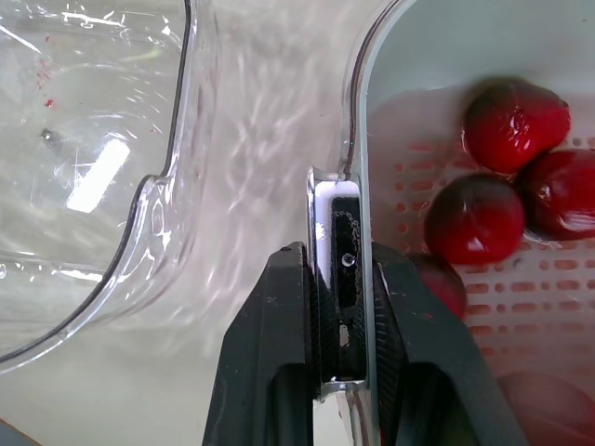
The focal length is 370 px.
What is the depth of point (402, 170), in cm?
13.9
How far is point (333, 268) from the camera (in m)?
0.076
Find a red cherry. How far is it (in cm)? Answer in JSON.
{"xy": [517, 120], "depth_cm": 11.9}
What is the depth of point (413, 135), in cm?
13.9
